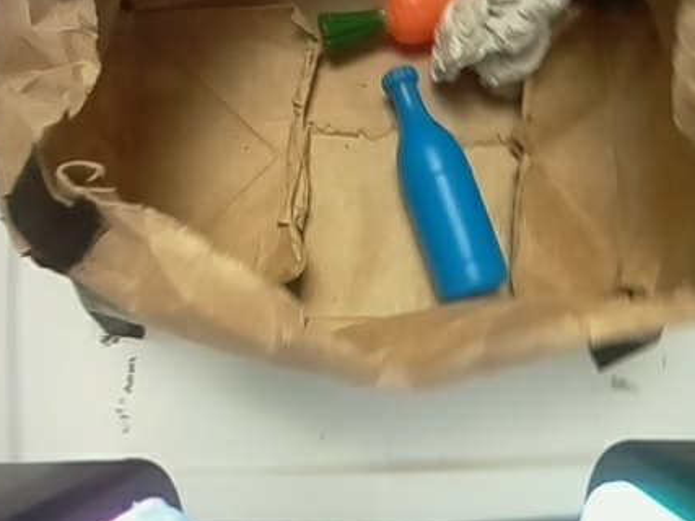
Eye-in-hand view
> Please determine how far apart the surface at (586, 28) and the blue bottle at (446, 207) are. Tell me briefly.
Estimated: 12.1cm.
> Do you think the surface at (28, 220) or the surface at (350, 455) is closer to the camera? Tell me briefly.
Pretty sure it's the surface at (28, 220).
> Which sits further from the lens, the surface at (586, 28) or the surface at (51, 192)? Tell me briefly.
I'd go with the surface at (586, 28).
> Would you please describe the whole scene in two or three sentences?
An open, worn brown paper or cardboard container sits on a white surface, seen from above. Inside it are a blue bottle, an orange object with a green end, and a crumpled greyish-white wad. Parts of two dark gripper fingers show at the bottom corners of the view.
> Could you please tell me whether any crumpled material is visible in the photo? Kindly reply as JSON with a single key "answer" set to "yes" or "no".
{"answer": "yes"}
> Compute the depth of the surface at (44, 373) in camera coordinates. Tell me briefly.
Looks like 25.6cm.
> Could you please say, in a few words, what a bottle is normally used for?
Holding and pouring liquids
